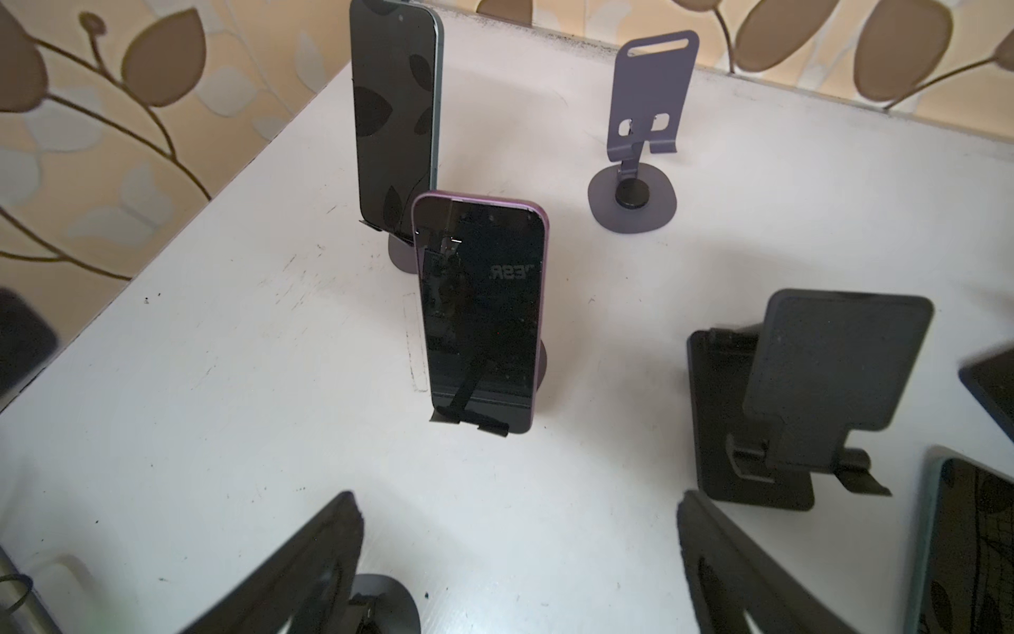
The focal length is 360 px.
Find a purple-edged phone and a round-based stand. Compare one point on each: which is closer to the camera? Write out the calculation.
Purple-edged phone: pixel (480, 239), depth ≈ 18.1 cm
Round-based stand: pixel (631, 205), depth ≈ 34.3 cm
Compare the depths: 18.1 < 34.3
Closer: purple-edged phone
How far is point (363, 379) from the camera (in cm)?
30.6
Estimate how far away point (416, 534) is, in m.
0.255
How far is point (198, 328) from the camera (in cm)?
34.4
